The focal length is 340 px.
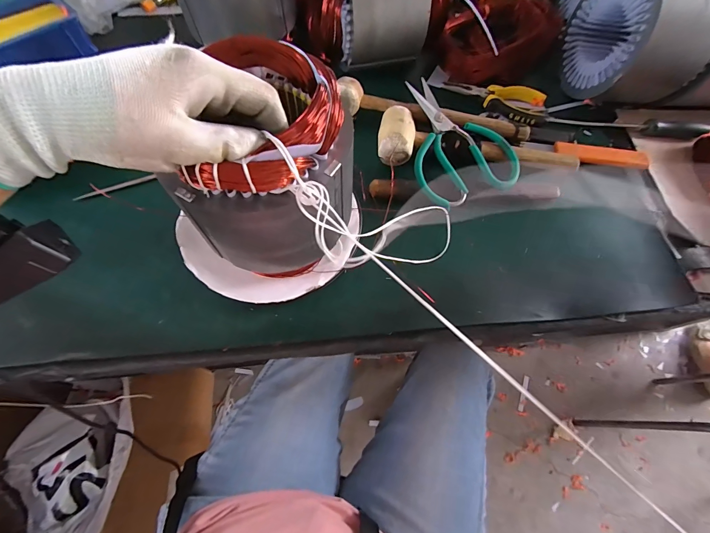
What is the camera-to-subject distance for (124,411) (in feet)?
1.87

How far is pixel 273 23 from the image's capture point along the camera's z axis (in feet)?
1.56

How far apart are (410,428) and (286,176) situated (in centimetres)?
42.2

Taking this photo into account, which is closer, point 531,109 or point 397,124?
point 397,124

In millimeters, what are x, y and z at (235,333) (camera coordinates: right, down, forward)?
(-120, 67, 339)

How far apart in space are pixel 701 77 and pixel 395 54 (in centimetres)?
41.5

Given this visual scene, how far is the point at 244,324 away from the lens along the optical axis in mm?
343

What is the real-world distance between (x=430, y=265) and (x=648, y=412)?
4.362 ft

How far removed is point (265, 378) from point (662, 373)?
55.19 inches

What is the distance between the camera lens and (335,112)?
9.54 inches

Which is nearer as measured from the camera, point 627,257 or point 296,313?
point 296,313

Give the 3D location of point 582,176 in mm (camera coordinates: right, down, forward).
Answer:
(292, -115, 431)

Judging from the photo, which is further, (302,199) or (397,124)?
(397,124)

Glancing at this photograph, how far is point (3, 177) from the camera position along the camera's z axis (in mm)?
178

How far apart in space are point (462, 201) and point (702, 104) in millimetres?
442

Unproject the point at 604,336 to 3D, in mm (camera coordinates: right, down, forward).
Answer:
(894, 253, 1202)

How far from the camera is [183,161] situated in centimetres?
19.8

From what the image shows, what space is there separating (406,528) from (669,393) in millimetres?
1269

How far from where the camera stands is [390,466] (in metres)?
0.48

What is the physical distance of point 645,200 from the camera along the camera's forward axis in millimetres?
433

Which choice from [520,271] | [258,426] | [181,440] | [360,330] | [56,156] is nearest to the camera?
[56,156]

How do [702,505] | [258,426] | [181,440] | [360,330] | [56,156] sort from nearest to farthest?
[56,156] → [360,330] → [258,426] → [181,440] → [702,505]

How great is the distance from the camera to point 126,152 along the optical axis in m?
0.18
